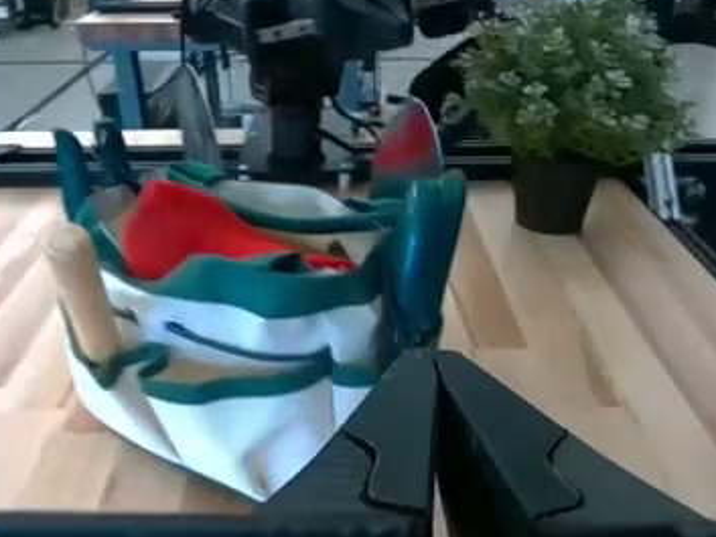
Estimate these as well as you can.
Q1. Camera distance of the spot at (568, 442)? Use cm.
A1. Roughly 7.2 centimeters from the viewpoint.

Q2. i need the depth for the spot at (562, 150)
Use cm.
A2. It's roughly 57.2 centimeters from the lens.

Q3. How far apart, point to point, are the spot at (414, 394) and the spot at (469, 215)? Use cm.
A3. ~59.7 centimeters

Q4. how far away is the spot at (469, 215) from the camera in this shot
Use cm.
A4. Somewhere near 67.0 centimeters.

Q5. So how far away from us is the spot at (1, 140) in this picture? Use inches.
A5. It's about 31.9 inches away.

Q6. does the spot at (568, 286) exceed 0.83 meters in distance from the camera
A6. no

